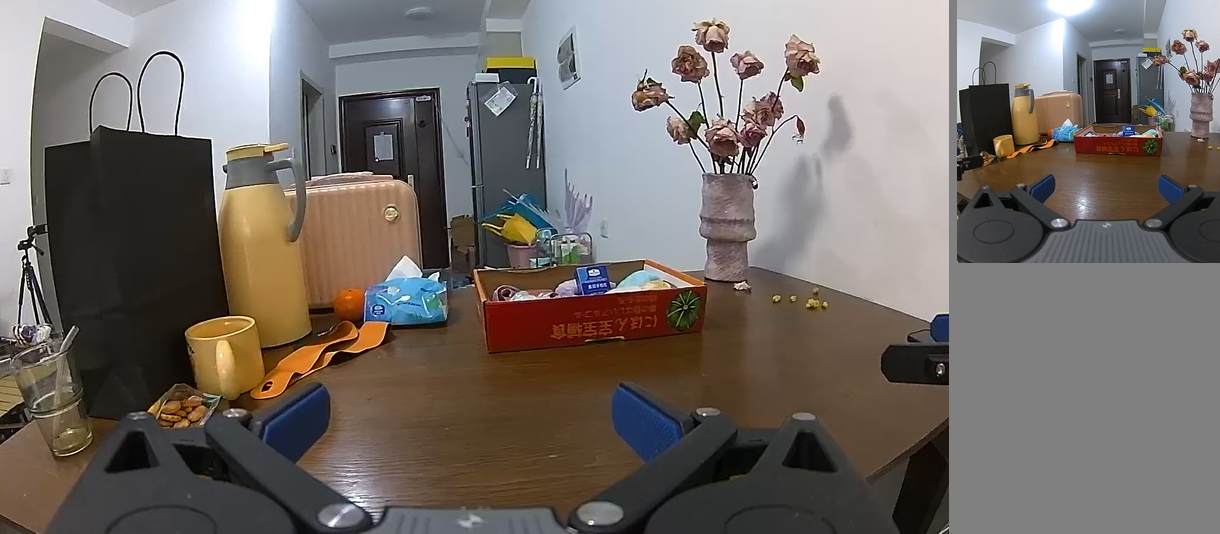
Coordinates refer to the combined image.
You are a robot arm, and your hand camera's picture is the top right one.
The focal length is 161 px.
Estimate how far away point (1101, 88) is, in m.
5.10
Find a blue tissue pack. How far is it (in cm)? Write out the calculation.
Pixel: (1065, 133)
Edge pixels: (1059, 141), (1071, 122)
Span in the image = sqrt((1071 - 1059)**2 + (141 - 122)**2) = 22 px
Real span ~ 11.3 cm
Distance from the camera = focal length * real span / span in the image = 161 * 11.3 / 22 = 82.7 cm
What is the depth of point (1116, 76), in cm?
491.7
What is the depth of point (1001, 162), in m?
0.54
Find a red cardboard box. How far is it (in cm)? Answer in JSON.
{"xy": [1118, 147], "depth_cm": 58.1}
